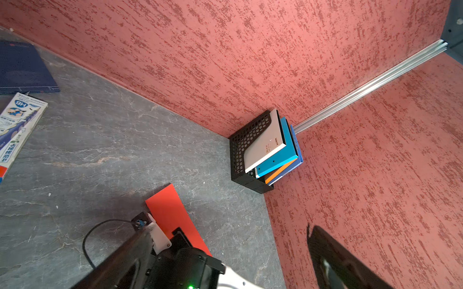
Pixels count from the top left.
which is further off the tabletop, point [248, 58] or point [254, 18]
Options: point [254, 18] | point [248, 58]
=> point [254, 18]
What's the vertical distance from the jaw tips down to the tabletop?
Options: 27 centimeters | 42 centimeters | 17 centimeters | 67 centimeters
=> 42 centimeters
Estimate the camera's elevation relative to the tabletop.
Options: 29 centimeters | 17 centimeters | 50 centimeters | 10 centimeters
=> 50 centimeters
